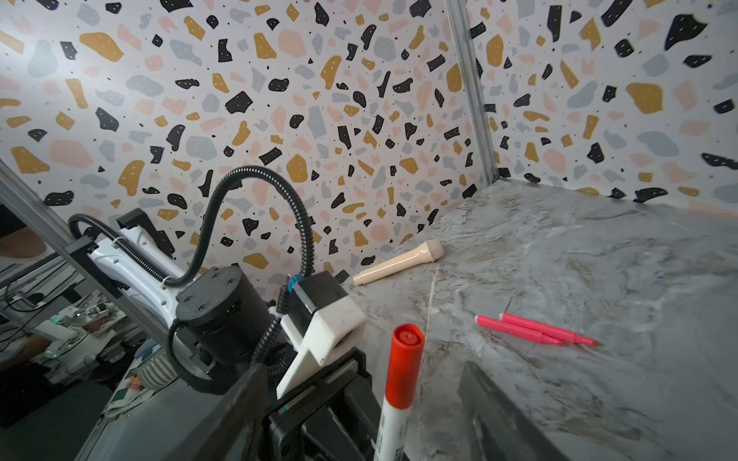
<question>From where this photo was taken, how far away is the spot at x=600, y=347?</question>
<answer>343 millimeters.</answer>
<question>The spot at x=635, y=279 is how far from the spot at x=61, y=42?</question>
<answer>1044 millimeters.</answer>
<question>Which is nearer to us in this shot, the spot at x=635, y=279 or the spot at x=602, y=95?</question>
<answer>The spot at x=635, y=279.</answer>
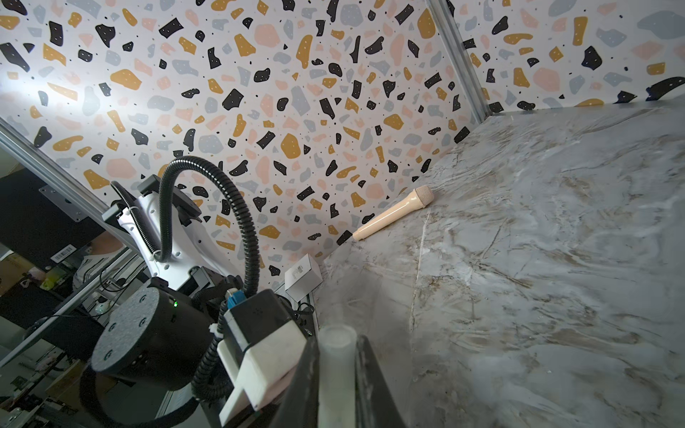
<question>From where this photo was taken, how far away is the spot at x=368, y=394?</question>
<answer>66 millimeters.</answer>
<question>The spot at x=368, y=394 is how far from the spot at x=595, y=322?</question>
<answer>337 millimeters.</answer>
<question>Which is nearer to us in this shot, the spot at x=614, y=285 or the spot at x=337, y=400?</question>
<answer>The spot at x=337, y=400.</answer>
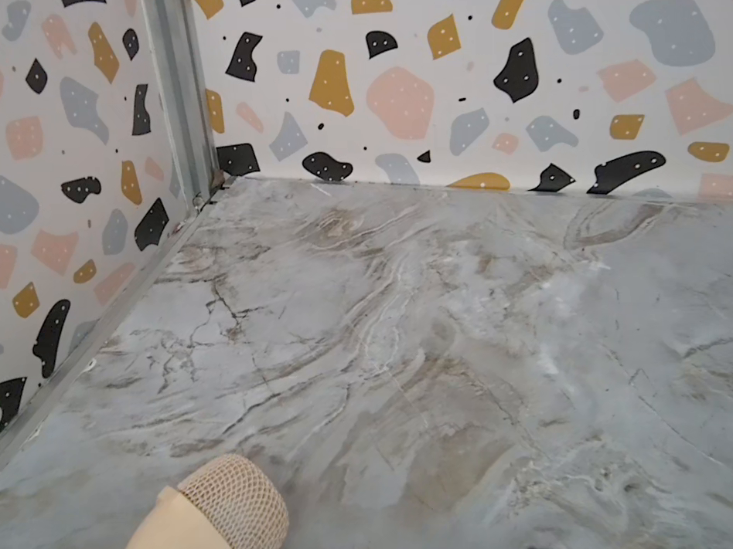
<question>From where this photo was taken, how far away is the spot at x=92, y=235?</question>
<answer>382 millimeters.</answer>
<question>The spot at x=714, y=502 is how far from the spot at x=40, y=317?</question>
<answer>385 millimeters.</answer>
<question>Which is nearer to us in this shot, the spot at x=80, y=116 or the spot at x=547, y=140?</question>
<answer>The spot at x=80, y=116.</answer>
